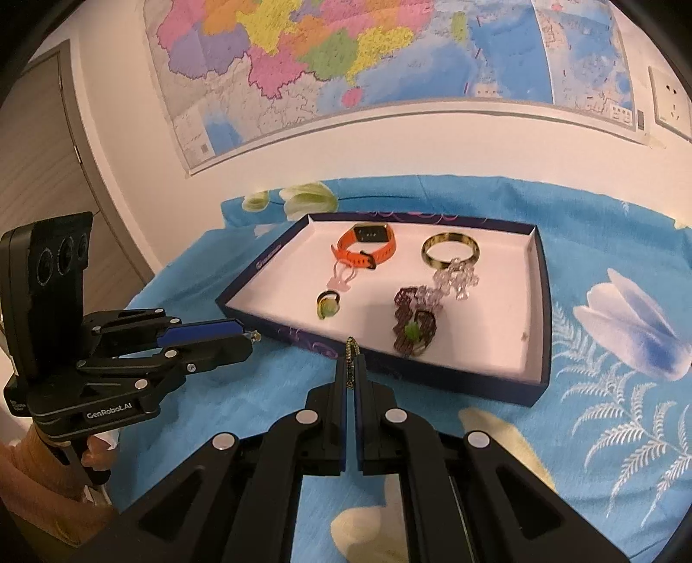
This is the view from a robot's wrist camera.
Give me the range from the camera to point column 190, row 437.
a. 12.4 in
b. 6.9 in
b
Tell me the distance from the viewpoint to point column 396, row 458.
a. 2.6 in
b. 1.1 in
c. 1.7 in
a
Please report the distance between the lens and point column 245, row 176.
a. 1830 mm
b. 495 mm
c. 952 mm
b
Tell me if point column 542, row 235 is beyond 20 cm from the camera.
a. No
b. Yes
b
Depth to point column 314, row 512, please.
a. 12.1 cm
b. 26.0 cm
a
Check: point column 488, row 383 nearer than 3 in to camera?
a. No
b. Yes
a
